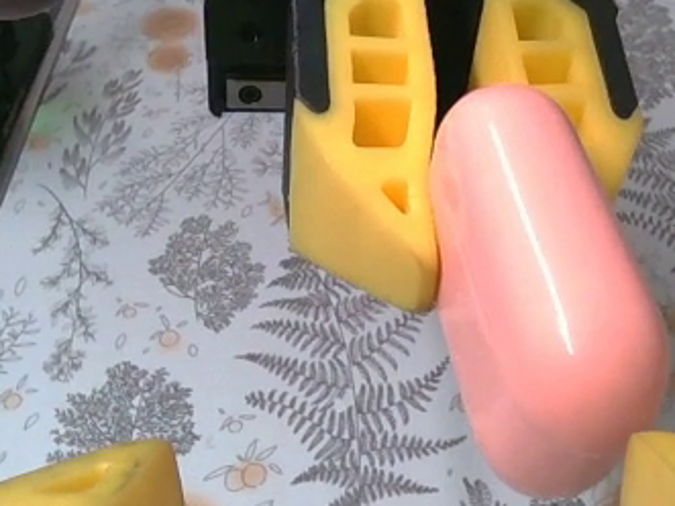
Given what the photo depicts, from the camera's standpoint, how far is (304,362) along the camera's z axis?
387 millimetres

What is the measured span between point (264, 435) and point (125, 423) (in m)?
0.061

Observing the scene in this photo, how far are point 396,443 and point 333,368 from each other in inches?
1.87

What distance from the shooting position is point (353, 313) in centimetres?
40.6

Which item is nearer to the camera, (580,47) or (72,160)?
(580,47)

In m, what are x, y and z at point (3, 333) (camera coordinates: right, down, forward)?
(-0.158, 0.037, 0.395)

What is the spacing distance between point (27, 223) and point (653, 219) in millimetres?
349

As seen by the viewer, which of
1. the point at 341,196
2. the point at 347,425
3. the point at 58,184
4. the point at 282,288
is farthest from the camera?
the point at 58,184

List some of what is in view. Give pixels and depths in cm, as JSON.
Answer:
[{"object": "case", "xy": [545, 282], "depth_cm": 10.4}]

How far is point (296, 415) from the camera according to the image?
370mm

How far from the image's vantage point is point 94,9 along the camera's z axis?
569 mm

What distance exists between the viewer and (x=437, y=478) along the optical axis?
0.352 meters

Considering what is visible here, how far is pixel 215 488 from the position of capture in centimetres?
34.8

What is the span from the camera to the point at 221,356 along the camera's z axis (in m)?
0.389

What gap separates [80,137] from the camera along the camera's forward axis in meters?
0.482

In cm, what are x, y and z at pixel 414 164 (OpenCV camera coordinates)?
(1.3, -1.5, 13.5)

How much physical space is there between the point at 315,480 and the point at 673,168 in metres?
0.293

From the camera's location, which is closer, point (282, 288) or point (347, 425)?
point (347, 425)
